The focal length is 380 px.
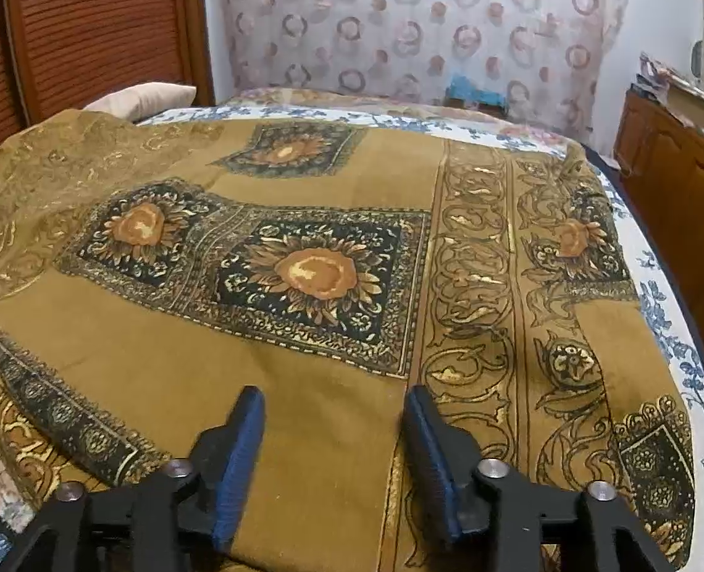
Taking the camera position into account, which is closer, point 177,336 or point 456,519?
point 456,519

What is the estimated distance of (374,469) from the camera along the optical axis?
0.099 metres

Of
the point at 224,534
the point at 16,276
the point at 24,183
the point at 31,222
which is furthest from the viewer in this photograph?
the point at 24,183

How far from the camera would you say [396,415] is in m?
0.114

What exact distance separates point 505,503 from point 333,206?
0.546ft

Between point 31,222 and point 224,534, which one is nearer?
point 224,534

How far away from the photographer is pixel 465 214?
18.3 cm

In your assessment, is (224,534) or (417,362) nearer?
(224,534)

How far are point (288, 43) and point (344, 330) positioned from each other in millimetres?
2232

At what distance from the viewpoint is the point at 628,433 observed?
9.2 cm

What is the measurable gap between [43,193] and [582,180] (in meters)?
0.399

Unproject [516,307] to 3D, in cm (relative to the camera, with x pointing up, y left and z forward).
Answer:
(-0.8, -6.5, 14.0)

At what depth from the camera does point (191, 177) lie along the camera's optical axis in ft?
0.750

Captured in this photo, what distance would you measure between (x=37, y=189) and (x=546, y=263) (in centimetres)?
38.6

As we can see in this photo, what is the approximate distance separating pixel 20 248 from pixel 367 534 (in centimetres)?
23.6

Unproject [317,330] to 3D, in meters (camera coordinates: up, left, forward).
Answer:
(-0.016, 0.013, 0.139)

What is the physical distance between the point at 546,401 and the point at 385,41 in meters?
2.116

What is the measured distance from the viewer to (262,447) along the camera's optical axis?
103 millimetres

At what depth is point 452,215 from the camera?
0.184 m

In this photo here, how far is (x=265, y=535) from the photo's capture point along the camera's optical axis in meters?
0.080

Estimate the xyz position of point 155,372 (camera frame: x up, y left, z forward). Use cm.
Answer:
(-3.0, 6.8, 11.8)

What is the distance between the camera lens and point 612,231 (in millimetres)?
164

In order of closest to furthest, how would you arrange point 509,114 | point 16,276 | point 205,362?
point 205,362, point 16,276, point 509,114
